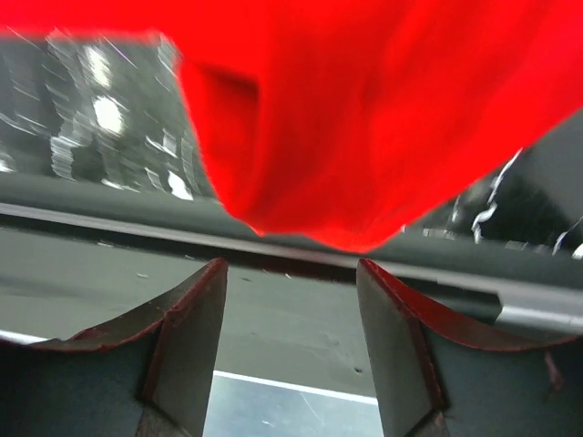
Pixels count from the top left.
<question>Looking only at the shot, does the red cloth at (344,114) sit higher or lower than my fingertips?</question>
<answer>Higher</answer>
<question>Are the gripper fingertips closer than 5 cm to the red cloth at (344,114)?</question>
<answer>No</answer>
